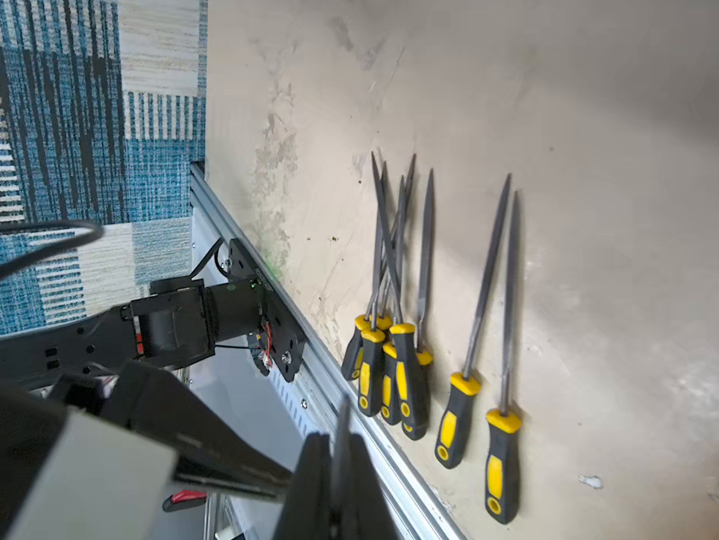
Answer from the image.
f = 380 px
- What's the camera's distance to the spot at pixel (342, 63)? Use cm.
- around 29.2 centimeters
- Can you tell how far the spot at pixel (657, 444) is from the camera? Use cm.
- around 17.7 centimeters
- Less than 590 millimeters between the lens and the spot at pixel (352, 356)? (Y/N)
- Y
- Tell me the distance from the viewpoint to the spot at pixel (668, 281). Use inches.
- around 6.4 inches
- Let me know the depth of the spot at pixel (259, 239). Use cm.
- around 47.4 centimeters
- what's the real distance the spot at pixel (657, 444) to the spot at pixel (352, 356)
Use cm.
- around 19.6 centimeters
